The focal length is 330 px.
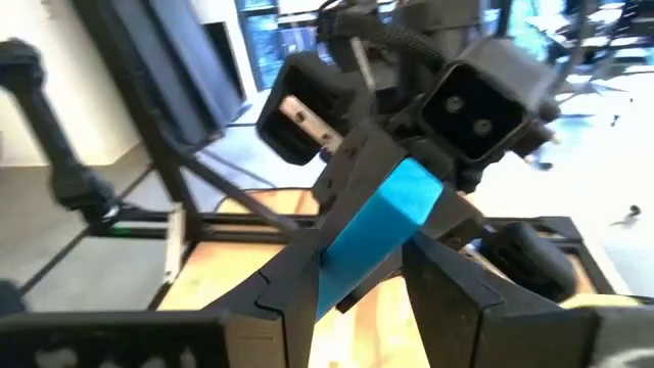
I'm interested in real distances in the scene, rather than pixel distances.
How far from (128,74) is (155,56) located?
2.456m

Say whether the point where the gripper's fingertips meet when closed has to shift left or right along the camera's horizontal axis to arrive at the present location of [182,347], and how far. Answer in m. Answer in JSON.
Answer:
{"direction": "left", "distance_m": 0.027}

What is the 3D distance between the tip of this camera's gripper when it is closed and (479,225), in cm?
9.1

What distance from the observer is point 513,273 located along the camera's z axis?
188mm

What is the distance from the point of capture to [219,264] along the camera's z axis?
65.5 cm

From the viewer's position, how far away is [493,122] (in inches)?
6.71

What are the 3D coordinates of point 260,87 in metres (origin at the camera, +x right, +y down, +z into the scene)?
(-0.834, -1.100, 3.745)

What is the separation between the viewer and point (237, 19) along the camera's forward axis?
10.874ft

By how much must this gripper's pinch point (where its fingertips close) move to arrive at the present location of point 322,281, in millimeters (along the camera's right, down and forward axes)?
(-14, 14, 2)

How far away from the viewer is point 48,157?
62.1 cm

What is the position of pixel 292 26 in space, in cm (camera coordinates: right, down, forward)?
(-41.2, -158.8, 330.7)

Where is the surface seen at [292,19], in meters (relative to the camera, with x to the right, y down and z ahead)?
(-0.406, -1.627, 3.261)

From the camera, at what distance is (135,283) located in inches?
67.23

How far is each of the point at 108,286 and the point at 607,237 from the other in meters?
2.643

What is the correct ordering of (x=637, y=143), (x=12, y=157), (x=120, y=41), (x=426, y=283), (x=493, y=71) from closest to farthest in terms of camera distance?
(x=426, y=283), (x=493, y=71), (x=120, y=41), (x=637, y=143), (x=12, y=157)

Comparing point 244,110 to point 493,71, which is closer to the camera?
point 493,71

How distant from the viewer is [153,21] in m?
2.510

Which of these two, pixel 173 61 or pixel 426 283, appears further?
pixel 173 61

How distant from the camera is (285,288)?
0.219ft

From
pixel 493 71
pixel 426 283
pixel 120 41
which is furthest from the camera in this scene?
pixel 120 41

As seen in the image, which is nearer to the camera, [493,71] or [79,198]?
[493,71]

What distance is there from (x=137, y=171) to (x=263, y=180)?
8.346 feet

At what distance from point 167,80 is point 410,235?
3.046 m

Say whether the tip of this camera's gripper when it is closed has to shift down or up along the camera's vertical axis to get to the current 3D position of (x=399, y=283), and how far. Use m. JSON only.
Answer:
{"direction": "down", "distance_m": 0.153}

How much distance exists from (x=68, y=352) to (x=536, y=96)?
0.195 m

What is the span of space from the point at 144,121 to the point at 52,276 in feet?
6.224

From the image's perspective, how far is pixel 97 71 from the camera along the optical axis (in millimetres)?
2926
